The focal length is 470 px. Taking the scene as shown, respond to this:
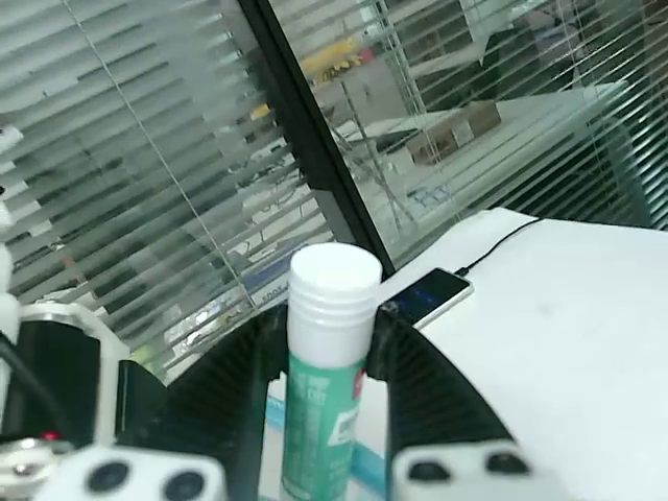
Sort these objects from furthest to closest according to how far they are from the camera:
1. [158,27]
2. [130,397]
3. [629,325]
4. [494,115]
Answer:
[494,115] > [158,27] > [629,325] > [130,397]

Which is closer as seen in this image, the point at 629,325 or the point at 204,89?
the point at 629,325

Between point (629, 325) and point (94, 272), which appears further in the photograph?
point (94, 272)

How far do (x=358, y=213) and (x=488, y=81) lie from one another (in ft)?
1.023

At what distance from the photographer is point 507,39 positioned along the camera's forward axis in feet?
2.475

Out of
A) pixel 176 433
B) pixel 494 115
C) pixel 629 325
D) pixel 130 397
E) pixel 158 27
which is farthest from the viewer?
pixel 494 115

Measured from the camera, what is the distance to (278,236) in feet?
2.251

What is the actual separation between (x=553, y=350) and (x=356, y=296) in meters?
0.361

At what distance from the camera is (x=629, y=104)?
0.896 meters

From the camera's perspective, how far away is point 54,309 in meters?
0.142

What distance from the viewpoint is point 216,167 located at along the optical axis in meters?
0.633

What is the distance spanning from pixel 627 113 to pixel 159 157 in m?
0.842

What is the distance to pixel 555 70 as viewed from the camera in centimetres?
80.8

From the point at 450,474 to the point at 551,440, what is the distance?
1.005ft

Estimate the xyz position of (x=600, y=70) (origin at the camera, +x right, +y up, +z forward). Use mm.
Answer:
(461, 325, 850)

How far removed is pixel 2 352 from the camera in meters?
0.118

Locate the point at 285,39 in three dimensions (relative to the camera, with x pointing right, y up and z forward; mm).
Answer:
(-75, 268, 598)

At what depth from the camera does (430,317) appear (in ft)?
1.768

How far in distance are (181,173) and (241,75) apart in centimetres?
15.0

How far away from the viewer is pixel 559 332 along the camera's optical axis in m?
0.430

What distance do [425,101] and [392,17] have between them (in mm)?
127

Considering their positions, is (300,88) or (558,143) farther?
(558,143)

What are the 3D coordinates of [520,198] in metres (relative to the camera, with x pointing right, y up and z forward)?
(0.307, 0.091, 0.825)
